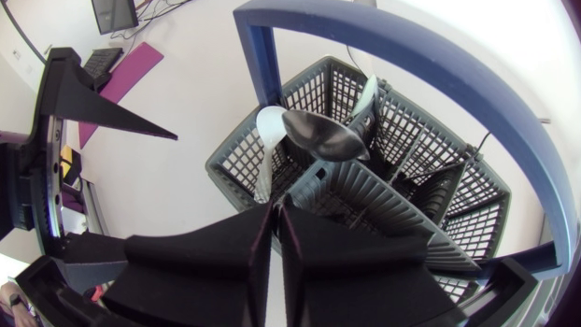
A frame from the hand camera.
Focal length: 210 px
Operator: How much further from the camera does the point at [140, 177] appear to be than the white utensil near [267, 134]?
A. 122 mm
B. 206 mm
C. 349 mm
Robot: A. 122 mm
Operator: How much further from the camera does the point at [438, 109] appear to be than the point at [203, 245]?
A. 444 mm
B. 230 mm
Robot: B. 230 mm
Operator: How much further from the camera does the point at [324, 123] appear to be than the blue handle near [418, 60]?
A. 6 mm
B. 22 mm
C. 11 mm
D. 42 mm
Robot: D. 42 mm
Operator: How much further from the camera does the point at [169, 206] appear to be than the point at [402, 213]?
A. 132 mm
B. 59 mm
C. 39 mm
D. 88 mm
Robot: A. 132 mm
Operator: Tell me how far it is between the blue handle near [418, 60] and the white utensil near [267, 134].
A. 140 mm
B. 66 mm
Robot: A. 140 mm
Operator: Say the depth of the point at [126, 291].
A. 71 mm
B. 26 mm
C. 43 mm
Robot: B. 26 mm
